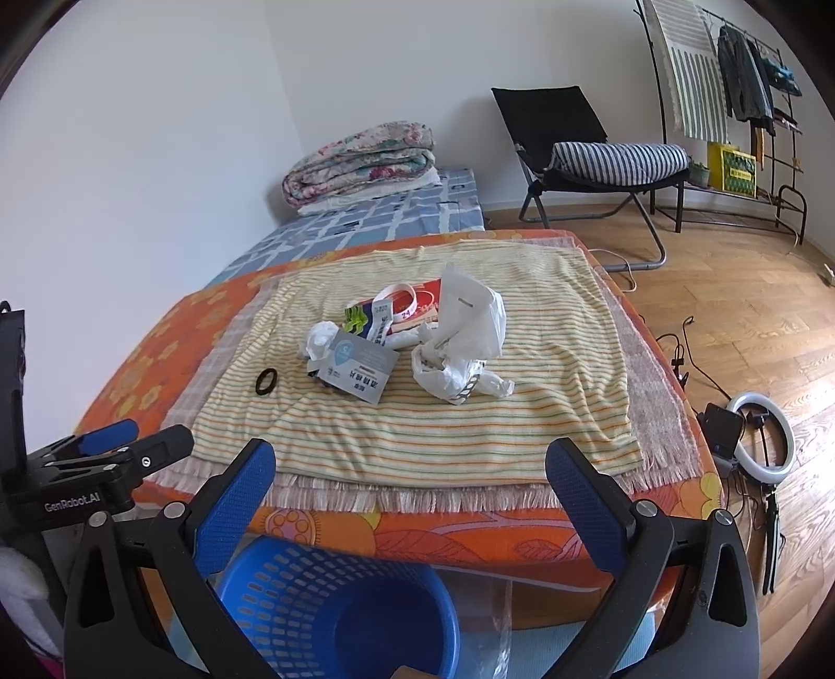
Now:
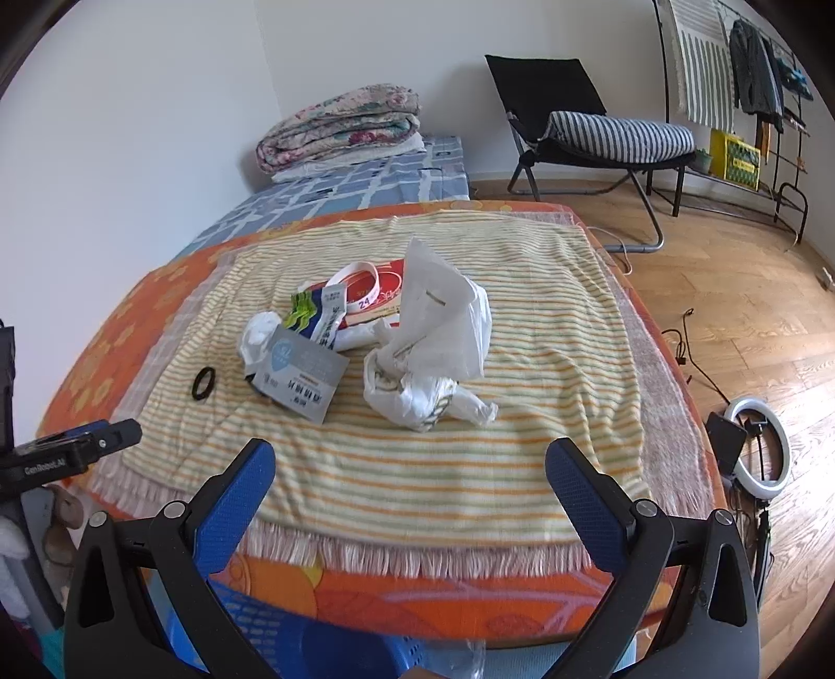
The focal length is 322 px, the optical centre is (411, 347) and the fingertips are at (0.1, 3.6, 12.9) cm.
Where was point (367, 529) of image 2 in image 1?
[419, 477]
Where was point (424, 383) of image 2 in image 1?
[459, 365]
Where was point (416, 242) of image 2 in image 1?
[449, 263]
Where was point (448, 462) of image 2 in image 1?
[478, 424]
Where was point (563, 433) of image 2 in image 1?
[565, 400]
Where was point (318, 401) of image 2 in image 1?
[375, 386]
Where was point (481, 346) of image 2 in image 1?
[499, 334]
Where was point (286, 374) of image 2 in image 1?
[348, 367]
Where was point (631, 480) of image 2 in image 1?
[622, 435]
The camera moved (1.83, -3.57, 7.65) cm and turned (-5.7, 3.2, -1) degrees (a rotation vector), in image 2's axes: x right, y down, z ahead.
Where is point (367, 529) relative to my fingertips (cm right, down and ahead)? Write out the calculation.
Same point in image 1: (419, 477)
Lens distortion: too large to triangulate
Depth by eye ≈ 18.3 cm
Right of the camera ≈ -2.8 cm
Down from the camera ≈ 11.8 cm
From the fingertips = (right, down, depth) - fingertips = (-2.8, 11.8, 18.3) - (0.1, 3.6, 12.9) = (-2.9, 8.2, 5.4) cm
Is that point where the fingertips would close? no
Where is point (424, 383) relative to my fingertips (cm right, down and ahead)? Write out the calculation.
Same point in image 1: (459, 365)
Lens distortion: small
Corrected for the turn = (459, 365) rotated by (5.7, -3.2, 1) degrees = (441, 334)
Disparity in y = 334 - 383 = -49 px
Pixels from centre = 334 - 347 = -13 px
Depth = (focal length × move down - pixels from centre × move ahead) / disparity = (322 × (-3.57) - (-13) × 7.65) / (-49) = (-1149.54 - (-99.45)) / (-49) = -1050.09 / (-49) = 21.4 cm
Right of the camera = (x - centre x) × depth / focal length = (424 - 411) × 21.4 / 322 = 0.9 cm
Down from the camera = (y - centre y) × depth / focal length = (383 - 347) × 21.4 / 322 = 2.4 cm
From the fingertips = (right, down, depth) - fingertips = (0.9, 2.4, 21.4) - (0.1, 3.6, 12.9) = (0.8, -1.2, 8.5) cm
Is that point where the fingertips would close? no
